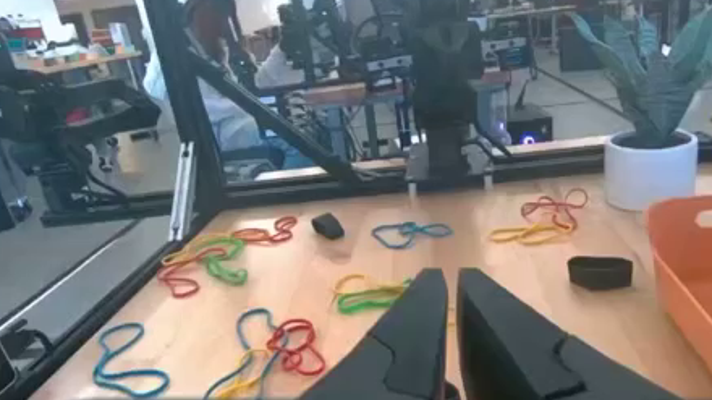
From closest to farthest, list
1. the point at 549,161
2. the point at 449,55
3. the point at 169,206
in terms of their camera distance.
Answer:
the point at 449,55 < the point at 549,161 < the point at 169,206

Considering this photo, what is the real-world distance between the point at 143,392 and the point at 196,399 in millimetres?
48

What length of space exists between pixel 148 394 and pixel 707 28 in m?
0.64

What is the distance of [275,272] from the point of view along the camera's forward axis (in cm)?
58.1

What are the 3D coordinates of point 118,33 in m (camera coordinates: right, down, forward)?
(-1.743, -1.233, 4.072)

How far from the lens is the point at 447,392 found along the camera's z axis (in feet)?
1.07

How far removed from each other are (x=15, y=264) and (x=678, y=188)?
366.3 centimetres

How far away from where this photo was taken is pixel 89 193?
0.90 m

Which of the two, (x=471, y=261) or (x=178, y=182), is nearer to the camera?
(x=471, y=261)

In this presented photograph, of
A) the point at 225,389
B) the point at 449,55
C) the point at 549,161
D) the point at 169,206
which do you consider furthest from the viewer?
the point at 169,206

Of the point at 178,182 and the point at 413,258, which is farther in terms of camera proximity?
the point at 178,182

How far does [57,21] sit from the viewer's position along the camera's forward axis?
3.96 meters

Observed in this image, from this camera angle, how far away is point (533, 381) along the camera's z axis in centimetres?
6.4

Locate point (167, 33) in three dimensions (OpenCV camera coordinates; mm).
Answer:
(-248, -221, 726)

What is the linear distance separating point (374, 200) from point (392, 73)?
21.9 cm

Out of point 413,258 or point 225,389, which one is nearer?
point 225,389

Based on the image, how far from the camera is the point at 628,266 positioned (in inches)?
17.07

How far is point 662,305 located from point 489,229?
0.22m

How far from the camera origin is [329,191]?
78.9cm

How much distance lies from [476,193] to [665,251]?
330 millimetres

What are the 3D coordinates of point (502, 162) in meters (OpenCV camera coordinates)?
(0.213, -0.054, 0.750)

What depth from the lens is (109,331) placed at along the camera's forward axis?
1.692 feet

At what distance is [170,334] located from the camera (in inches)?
19.37
